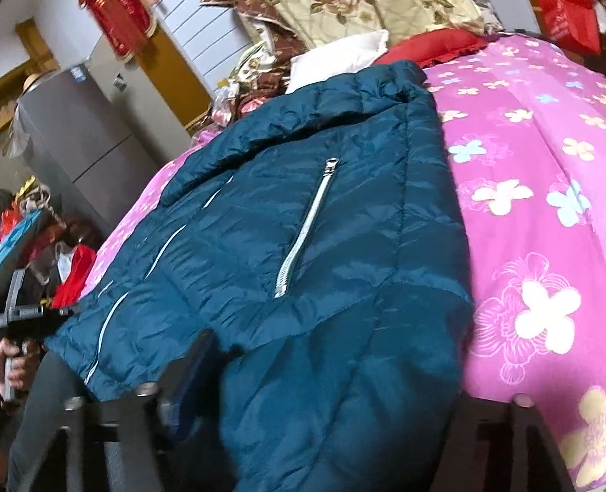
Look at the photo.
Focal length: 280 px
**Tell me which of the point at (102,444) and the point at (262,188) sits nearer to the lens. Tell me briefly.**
The point at (102,444), by the look of it.

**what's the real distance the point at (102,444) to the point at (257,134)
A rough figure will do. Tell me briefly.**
Just about 15 inches.

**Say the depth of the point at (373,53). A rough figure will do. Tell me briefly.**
About 26 inches.

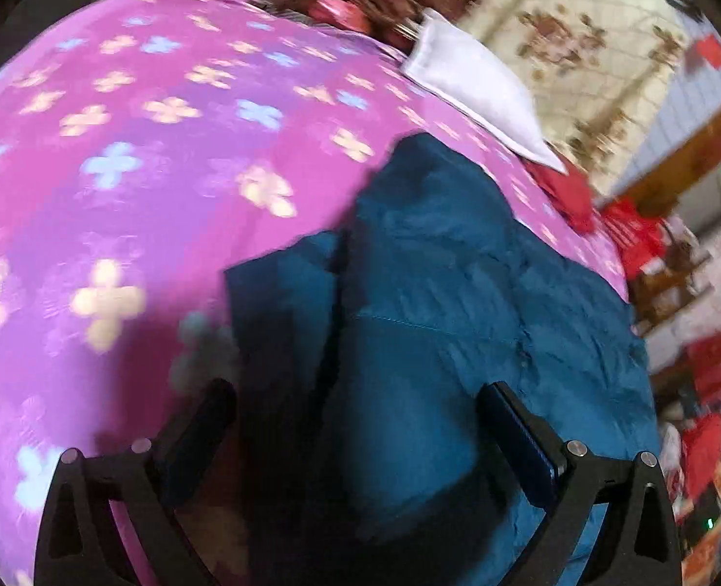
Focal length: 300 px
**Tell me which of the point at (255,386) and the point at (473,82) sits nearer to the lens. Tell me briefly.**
The point at (255,386), by the look of it.

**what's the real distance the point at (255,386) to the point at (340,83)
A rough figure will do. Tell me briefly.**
Just about 14 inches.

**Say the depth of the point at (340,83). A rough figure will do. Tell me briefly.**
About 12 inches.

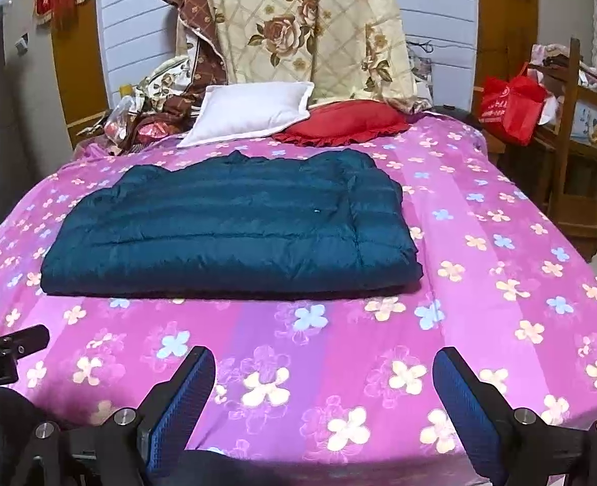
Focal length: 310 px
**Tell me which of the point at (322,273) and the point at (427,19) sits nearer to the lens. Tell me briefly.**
The point at (322,273), by the look of it.

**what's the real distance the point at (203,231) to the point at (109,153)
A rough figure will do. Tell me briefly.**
Just about 39 inches.

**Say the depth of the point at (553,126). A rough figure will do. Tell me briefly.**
About 35 inches.

